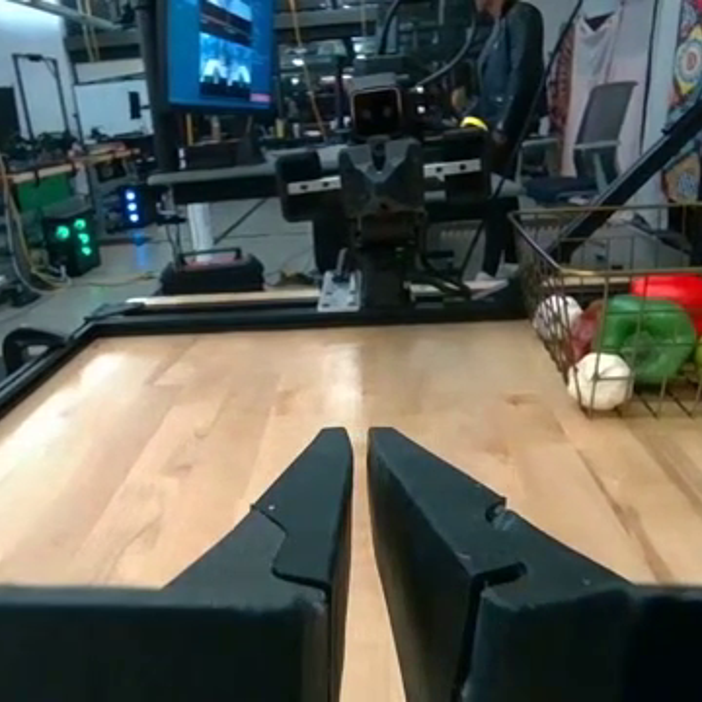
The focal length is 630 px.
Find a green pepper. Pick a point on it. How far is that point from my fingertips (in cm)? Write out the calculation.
Where the fingertips would meet: pixel (359, 467), depth ≈ 11.0 cm
Green pepper: pixel (644, 334), depth ≈ 51.4 cm
Ahead = object depth - fingertip depth = 51.4 - 11.0 = 40.4 cm
Right of the fingertips ≈ 27.1 cm
Down from the fingertips ≈ -3.8 cm
Total distance = sqrt(ahead^2 + right^2 + down^2) = sqrt(40.4^2 + 27.1^2 + (-3.8)^2) = 48.8 cm
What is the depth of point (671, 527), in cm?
36.8
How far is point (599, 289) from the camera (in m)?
0.615
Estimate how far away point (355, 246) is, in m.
0.746
